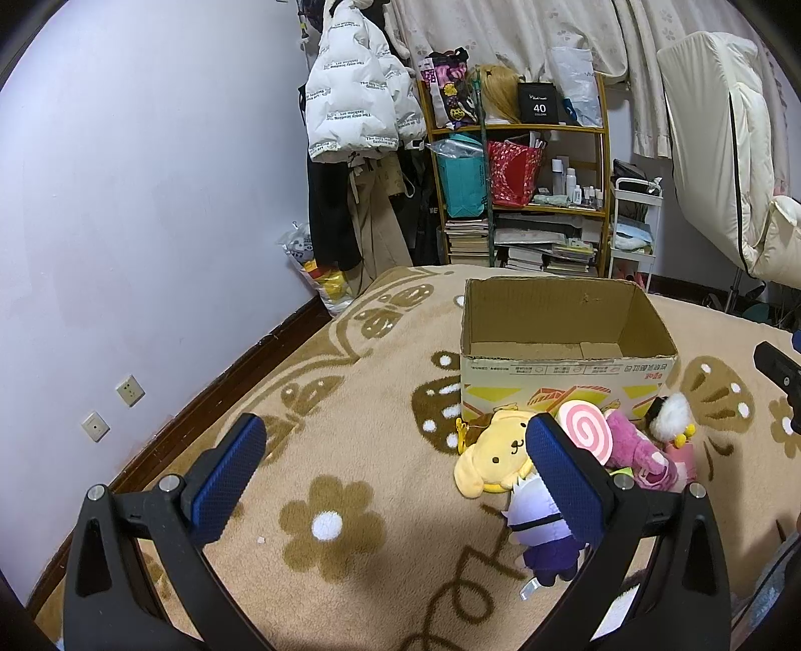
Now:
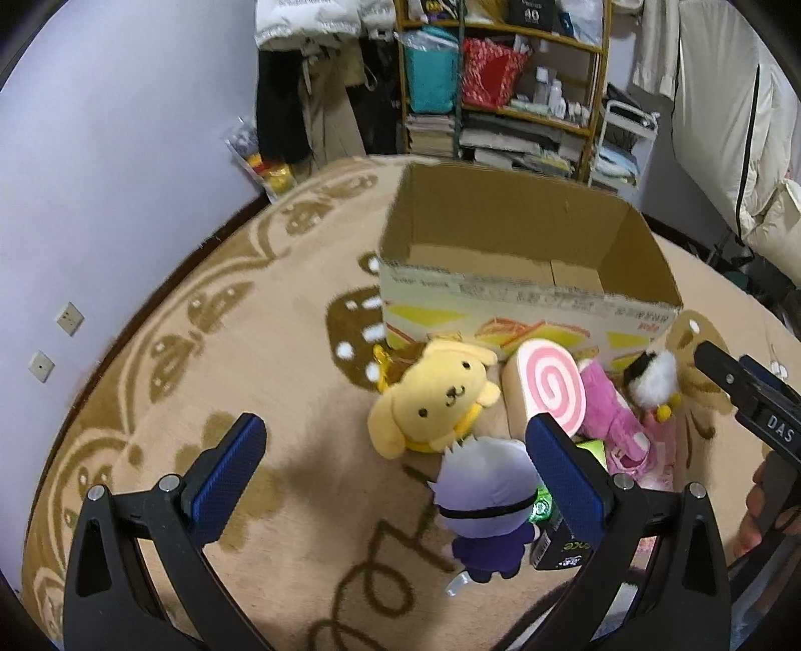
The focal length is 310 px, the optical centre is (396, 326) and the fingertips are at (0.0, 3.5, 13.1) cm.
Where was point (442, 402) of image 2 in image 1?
[508, 451]
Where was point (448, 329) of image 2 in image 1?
[508, 402]
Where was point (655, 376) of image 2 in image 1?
[668, 413]
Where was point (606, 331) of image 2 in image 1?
[622, 386]
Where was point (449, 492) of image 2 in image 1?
[518, 512]
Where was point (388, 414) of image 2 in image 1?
[469, 464]
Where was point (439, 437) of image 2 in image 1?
[509, 477]
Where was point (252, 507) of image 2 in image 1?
[358, 544]
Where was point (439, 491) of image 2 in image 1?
[510, 515]
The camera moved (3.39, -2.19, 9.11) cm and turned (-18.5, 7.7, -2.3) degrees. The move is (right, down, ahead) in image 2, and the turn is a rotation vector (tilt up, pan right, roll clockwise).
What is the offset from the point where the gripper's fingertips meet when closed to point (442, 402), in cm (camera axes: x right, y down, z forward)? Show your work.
Match in image 1: (508, 451)
Lens distortion: too large to triangulate
Estimated depth ≈ 21.2 cm
Right of the camera ≈ 3.3 cm
Down from the camera ≈ 5.3 cm
From the fingertips = (right, down, depth) − fingertips = (3.3, 5.3, 21.2) − (0.0, 3.5, 13.1) = (3.3, 1.8, 8.1) cm
Would the fingertips close on that exact spot? no
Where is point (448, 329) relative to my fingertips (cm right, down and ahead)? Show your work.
Match in image 1: (508, 402)
Lens distortion: too large to triangulate
Estimated depth ≈ 23.7 cm
Right of the camera = (x − centre x) × depth ÷ focal length = (448 − 396) × 23.7 ÷ 310 = 4.0 cm
Down from the camera = (y − centre y) × depth ÷ focal length = (329 − 326) × 23.7 ÷ 310 = 0.2 cm
From the fingertips = (right, down, depth) − fingertips = (4.0, 0.2, 23.7) − (0.0, 3.5, 13.1) = (4.0, -3.3, 10.6) cm
Would the fingertips close on that exact spot? no
